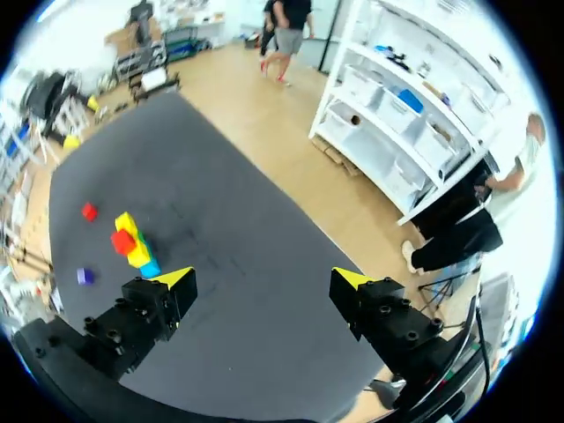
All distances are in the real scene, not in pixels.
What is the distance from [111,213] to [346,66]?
143.7cm

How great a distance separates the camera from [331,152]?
1501 mm

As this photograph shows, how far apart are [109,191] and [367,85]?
4.640 feet

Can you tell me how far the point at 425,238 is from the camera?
123.4 cm

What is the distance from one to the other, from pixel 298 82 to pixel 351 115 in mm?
1394

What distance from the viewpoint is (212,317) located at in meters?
0.285

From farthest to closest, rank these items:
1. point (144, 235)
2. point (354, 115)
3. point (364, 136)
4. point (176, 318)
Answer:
point (364, 136)
point (354, 115)
point (144, 235)
point (176, 318)

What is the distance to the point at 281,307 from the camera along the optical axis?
1.020 ft

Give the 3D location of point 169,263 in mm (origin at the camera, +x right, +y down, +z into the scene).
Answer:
(-201, 118, 322)

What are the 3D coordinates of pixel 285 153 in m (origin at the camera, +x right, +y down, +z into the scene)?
(0.129, -0.418, 1.475)

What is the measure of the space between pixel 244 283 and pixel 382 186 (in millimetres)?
1342

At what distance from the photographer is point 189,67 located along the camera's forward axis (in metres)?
2.202

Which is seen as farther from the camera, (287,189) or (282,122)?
(282,122)

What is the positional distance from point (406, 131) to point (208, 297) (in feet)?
4.802

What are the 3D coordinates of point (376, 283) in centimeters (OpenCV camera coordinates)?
(5.3, 3.9, 7.6)

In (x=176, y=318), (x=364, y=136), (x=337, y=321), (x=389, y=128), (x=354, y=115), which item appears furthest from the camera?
(x=364, y=136)

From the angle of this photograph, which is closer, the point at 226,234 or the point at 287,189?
the point at 226,234

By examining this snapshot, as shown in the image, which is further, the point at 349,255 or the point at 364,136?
the point at 364,136

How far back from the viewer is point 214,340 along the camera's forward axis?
0.263m

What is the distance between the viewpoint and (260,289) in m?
0.324

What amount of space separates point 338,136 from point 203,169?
1273mm

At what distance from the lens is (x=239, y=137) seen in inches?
59.55

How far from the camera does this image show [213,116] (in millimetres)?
1619
